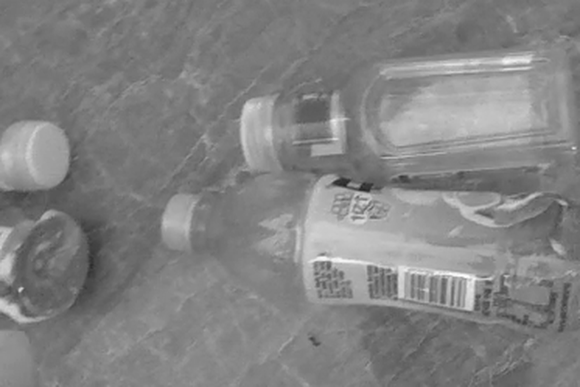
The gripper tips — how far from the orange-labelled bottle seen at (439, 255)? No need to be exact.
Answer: 18cm.
